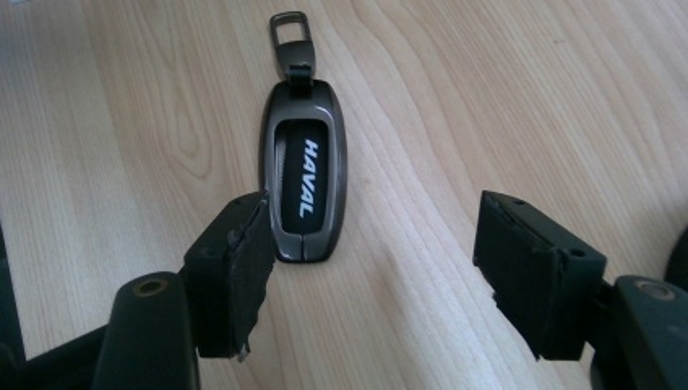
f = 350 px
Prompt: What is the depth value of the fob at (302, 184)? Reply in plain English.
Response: About 16.7cm from the camera.

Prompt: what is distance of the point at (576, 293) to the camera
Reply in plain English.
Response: Looks like 6.2cm.

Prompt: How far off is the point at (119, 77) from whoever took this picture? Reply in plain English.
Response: About 19.0cm from the camera.

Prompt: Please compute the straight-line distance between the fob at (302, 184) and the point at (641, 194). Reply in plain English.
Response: Roughly 17.2cm.

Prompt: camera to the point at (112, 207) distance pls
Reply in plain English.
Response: About 17.3cm.

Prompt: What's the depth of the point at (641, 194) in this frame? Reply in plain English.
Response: Roughly 17.8cm.

